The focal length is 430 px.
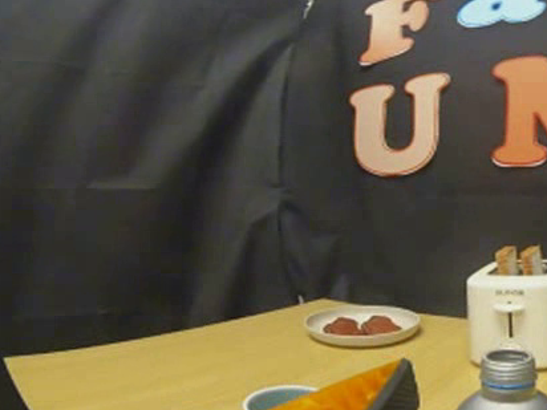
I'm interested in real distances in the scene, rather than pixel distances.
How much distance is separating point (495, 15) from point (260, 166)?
0.791m

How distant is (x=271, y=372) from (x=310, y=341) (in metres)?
0.172

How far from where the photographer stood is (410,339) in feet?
2.327

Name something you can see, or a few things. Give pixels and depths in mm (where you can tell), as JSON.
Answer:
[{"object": "wooden table", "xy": [182, 377], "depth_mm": 602}, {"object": "blue cup", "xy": [276, 398]}, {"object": "white toaster", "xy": [517, 312], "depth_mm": 494}]

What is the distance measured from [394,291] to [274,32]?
98.9cm

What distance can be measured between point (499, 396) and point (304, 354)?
1.701 feet

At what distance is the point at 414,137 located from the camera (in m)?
1.015

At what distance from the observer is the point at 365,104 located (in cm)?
114.5

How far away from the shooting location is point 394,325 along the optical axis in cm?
76.0

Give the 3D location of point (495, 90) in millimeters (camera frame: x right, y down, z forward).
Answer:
(472, -303, 847)

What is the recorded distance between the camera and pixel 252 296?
1211 millimetres

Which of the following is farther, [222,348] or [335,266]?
[335,266]

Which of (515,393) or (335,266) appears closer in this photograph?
(515,393)

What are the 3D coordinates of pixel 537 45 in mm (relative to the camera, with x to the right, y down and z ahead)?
(533, -420, 768)

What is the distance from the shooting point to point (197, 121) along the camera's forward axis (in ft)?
3.904

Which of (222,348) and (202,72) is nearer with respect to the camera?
(222,348)

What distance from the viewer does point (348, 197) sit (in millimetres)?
1195

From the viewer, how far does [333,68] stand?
4.115 feet
